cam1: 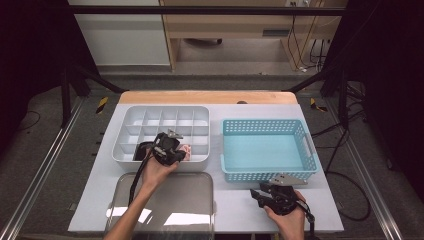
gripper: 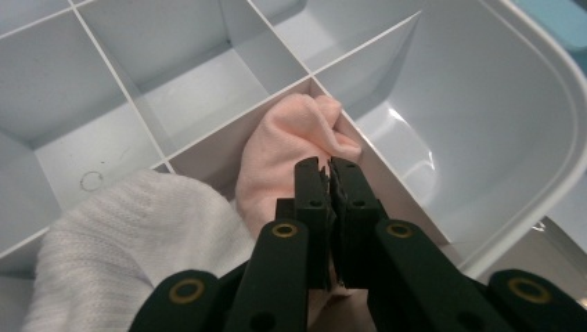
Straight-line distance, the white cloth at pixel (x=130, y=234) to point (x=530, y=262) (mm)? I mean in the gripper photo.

178 mm

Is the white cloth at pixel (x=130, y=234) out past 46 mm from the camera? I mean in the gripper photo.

yes

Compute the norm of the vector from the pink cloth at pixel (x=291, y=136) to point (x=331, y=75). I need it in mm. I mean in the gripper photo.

34 mm

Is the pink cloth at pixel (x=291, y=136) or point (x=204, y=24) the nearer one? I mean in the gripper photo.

the pink cloth at pixel (x=291, y=136)

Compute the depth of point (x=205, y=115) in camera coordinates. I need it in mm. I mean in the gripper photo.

166 mm

